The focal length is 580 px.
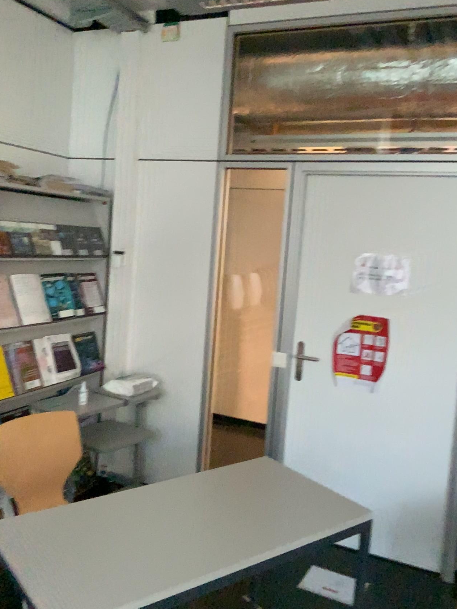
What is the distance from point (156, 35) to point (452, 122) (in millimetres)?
1847

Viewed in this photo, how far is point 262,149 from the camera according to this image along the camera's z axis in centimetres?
380

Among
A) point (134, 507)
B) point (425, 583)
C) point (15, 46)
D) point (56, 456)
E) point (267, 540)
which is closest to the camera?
point (267, 540)

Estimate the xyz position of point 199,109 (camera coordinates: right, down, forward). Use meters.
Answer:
(-0.17, -1.17, 3.43)

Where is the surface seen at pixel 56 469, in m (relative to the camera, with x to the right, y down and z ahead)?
(-0.80, 0.76, 2.72)

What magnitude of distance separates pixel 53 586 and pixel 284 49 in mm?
3021

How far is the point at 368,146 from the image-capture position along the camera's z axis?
12.0 ft

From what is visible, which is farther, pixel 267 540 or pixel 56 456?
pixel 56 456

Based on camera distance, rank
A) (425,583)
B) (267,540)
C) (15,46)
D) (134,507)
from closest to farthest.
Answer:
1. (267,540)
2. (134,507)
3. (425,583)
4. (15,46)

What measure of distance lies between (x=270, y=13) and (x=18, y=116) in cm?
158

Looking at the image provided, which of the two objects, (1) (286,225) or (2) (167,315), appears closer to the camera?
(1) (286,225)

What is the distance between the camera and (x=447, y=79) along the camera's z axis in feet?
10.2

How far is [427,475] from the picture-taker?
307cm

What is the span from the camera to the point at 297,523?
2.03 meters

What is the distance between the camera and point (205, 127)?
341 cm

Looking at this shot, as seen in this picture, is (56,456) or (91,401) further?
(91,401)

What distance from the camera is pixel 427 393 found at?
3.04m

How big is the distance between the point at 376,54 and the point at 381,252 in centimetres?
114

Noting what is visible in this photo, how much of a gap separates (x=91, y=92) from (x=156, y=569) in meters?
3.06

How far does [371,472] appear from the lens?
320 centimetres

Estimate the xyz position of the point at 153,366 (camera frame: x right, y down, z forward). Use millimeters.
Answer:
(-473, 393, 3688)

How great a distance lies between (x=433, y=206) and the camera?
9.70 ft

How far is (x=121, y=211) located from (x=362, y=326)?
1.67 metres
